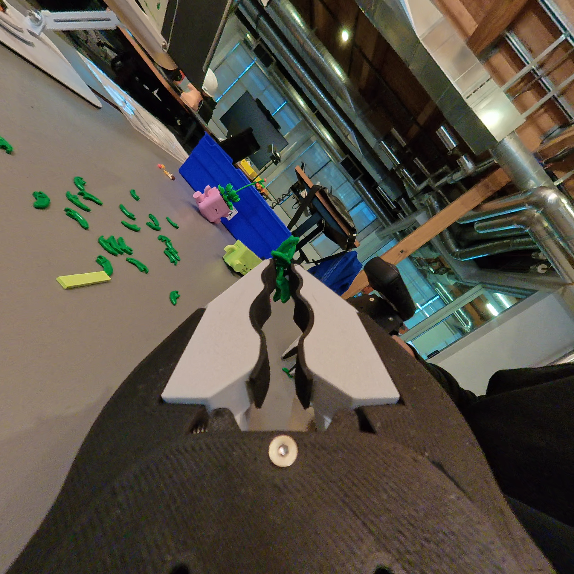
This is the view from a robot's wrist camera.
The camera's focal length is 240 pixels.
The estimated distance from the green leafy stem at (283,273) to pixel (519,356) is 3.6m.
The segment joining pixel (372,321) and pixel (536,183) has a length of 3.2m.
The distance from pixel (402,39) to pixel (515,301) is 3.5m.
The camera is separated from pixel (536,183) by 2.2m.
